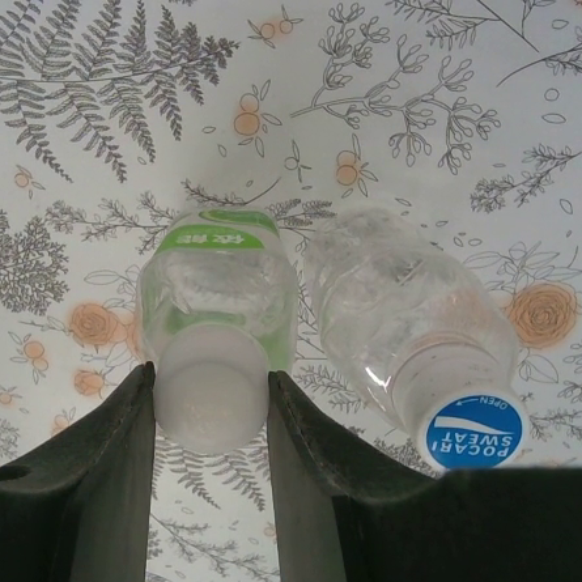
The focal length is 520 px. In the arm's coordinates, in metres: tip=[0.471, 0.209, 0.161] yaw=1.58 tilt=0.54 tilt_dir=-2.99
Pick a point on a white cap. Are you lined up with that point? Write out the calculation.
White cap: at (212, 369)
Going straight down, the gripper lands at: (213, 377)
Error right in the image ~ 0.000 m
Error up in the image ~ 0.008 m
Image right, in the arm's axes = (cos(yaw), sin(yaw)) = (cos(1.58), sin(1.58)) = (-0.009, 1.000)
Image up, in the arm's axes = (-sin(yaw), cos(yaw)) = (-1.000, -0.009)
Move = error right * image right + error up * image up = 0.000 * (-0.009, 1.000) + 0.008 * (-1.000, -0.009) = (-0.008, 0.000) m
Target = tip + move = (0.471, 0.209) + (-0.008, 0.000) = (0.463, 0.209) m
Distance to move = sqrt((-0.008)**2 + 0.000**2) = 0.008 m
Lined up (within 0.02 m)? 0.008 < 0.02, so yes
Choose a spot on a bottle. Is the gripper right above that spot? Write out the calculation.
Bottle: at (219, 284)
Going straight down, the gripper lands at: (213, 377)
Error right in the image ~ -0.001 m
Error up in the image ~ 0.021 m
Image right, in the arm's axes = (cos(yaw), sin(yaw)) = (cos(1.58), sin(1.58)) = (-0.009, 1.000)
Image up, in the arm's axes = (-sin(yaw), cos(yaw)) = (-1.000, -0.009)
Move = error right * image right + error up * image up = -0.001 * (-0.009, 1.000) + 0.021 * (-1.000, -0.009) = (-0.021, -0.001) m
Target = tip + move = (0.471, 0.209) + (-0.021, -0.001) = (0.450, 0.208) m
Distance to move = sqrt((-0.021)**2 + (-0.001)**2) = 0.021 m
Lined up (within 0.02 m)? 0.021 >= 0.02, so no
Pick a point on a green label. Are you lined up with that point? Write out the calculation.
Green label: at (192, 236)
Going straight down, the gripper lands at: (213, 377)
Error right in the image ~ -0.012 m
Error up in the image ~ 0.033 m
Image right, in the arm's axes = (cos(yaw), sin(yaw)) = (cos(1.58), sin(1.58)) = (-0.009, 1.000)
Image up, in the arm's axes = (-sin(yaw), cos(yaw)) = (-1.000, -0.009)
Move = error right * image right + error up * image up = -0.012 * (-0.009, 1.000) + 0.033 * (-1.000, -0.009) = (-0.033, -0.012) m
Target = tip + move = (0.471, 0.209) + (-0.033, -0.012) = (0.438, 0.197) m
Distance to move = sqrt((-0.033)**2 + (-0.012)**2) = 0.035 m
Lined up (within 0.02 m)? 0.035 >= 0.02, so no
